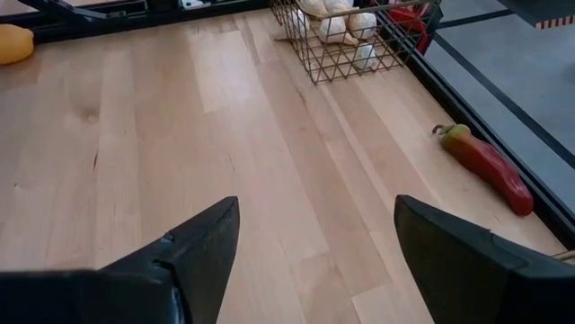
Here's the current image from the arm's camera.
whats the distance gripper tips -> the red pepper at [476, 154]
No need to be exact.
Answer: 32 centimetres
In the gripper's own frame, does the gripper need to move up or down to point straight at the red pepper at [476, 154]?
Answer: down
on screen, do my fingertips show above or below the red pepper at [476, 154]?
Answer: below
